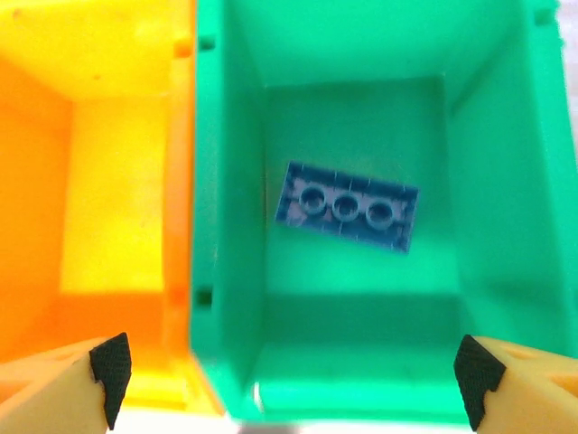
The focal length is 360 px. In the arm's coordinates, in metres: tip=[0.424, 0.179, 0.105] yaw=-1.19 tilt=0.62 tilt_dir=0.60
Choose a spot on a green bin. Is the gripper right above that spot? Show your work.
Green bin: at (505, 226)
Spot straight below the gripper: (317, 316)
Error right in the image ≈ 0.074 m
Error up in the image ≈ 0.038 m
Image right, in the arm's axes = (cos(yaw), sin(yaw)) = (cos(-1.19), sin(-1.19)) = (0.372, -0.928)
Image up, in the arm's axes = (-sin(yaw), cos(yaw)) = (0.928, 0.372)
Move = error right * image right + error up * image up = 0.074 * (0.372, -0.928) + 0.038 * (0.928, 0.372) = (0.063, -0.055) m
New position = tip + move = (0.424, 0.179) + (0.063, -0.055) = (0.487, 0.124) m
Length of the move = sqrt(0.063^2 + (-0.055)^2) = 0.084 m
Lined up (within 0.02 m)? 0.084 >= 0.02, so no
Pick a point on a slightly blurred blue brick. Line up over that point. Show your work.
Slightly blurred blue brick: at (347, 207)
Spot straight below the gripper: (317, 316)
Error right in the image ≈ 0.016 m
Error up in the image ≈ 0.054 m
Image right, in the arm's axes = (cos(yaw), sin(yaw)) = (cos(-1.19), sin(-1.19)) = (0.372, -0.928)
Image up, in the arm's axes = (-sin(yaw), cos(yaw)) = (0.928, 0.372)
Move = error right * image right + error up * image up = 0.016 * (0.372, -0.928) + 0.054 * (0.928, 0.372) = (0.056, 0.005) m
New position = tip + move = (0.424, 0.179) + (0.056, 0.005) = (0.480, 0.184) m
Length of the move = sqrt(0.056^2 + 0.005^2) = 0.056 m
Lined up to begin with (within 0.02 m)? 0.056 >= 0.02, so no
